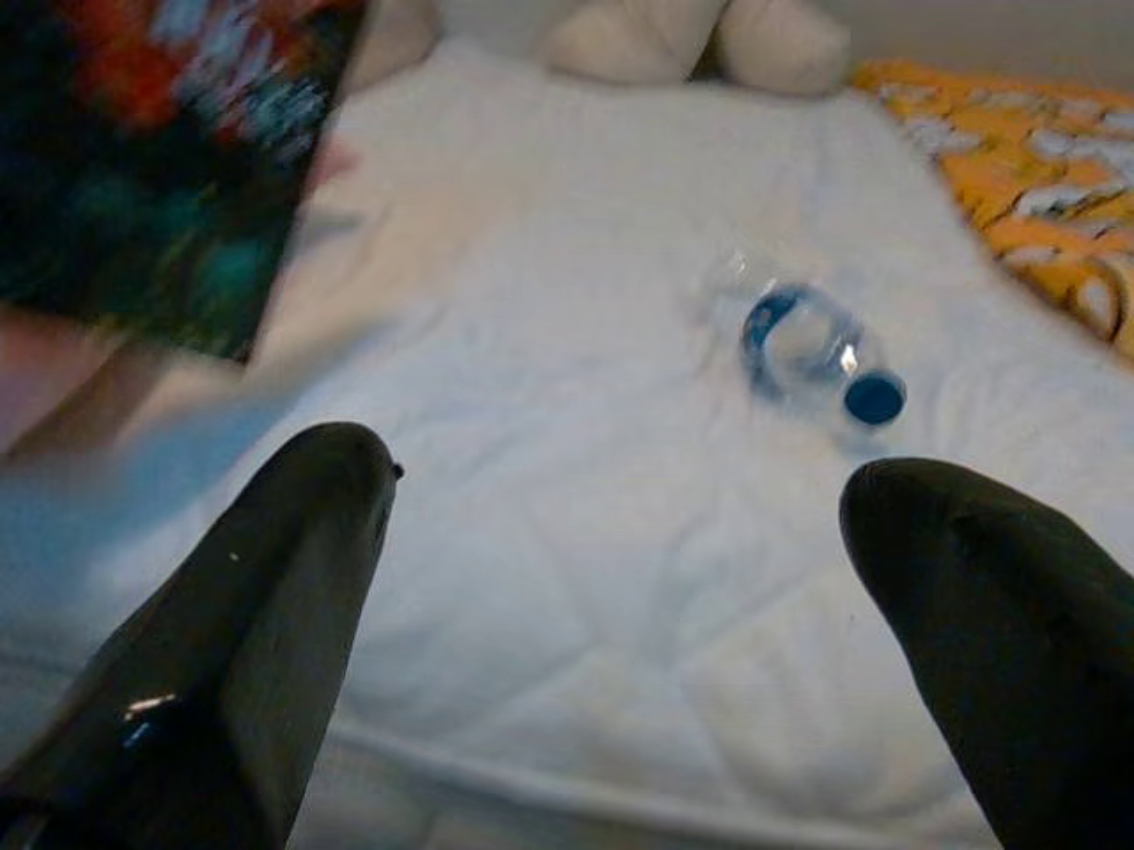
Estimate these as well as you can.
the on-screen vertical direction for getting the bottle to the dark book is up
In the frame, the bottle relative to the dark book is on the right.
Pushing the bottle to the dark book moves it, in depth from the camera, closer
